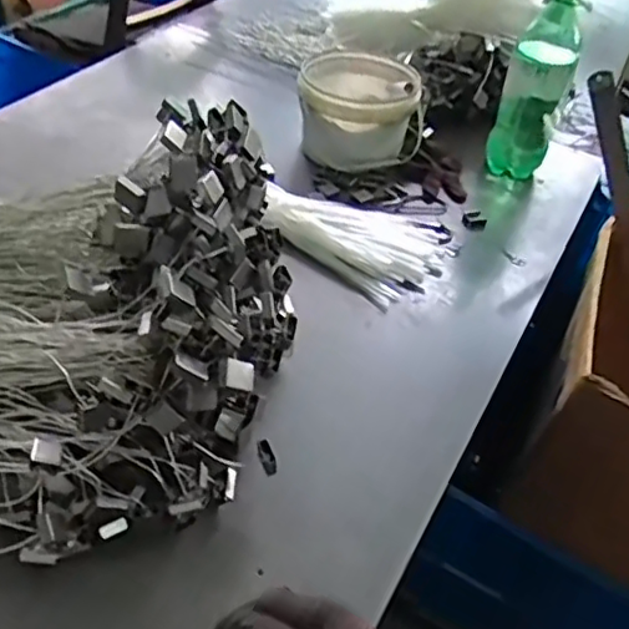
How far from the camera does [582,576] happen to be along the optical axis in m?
1.08

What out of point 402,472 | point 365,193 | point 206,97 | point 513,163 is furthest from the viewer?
point 206,97

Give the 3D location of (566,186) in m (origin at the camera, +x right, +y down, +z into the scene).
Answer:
(0.484, -0.247, 1.380)

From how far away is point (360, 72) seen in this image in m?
1.36

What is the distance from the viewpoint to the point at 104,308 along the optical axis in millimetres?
744

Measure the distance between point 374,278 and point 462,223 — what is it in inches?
9.71

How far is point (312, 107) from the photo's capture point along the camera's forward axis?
1.23 m

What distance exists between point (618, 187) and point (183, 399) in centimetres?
99.5

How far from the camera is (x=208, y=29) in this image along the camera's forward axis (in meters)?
1.91

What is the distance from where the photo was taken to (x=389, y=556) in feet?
3.63

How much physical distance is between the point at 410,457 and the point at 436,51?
0.95 m

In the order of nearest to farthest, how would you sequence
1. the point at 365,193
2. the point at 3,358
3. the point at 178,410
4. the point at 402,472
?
the point at 178,410 → the point at 3,358 → the point at 402,472 → the point at 365,193

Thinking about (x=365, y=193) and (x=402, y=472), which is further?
(x=365, y=193)

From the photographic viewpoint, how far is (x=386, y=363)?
3.470 ft

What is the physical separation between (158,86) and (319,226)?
75.3cm

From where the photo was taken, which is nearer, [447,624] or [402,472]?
[402,472]

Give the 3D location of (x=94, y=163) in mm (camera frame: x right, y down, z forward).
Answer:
(-445, -304, 1433)

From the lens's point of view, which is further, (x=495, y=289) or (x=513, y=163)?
(x=513, y=163)

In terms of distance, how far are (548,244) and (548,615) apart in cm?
61.4

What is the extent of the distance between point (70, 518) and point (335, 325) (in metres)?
0.48

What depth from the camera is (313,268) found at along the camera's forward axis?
3.429 feet

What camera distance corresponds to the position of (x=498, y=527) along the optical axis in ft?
3.67

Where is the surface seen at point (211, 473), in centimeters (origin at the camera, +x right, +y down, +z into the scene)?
(-10.5, 16.2, 71.6)
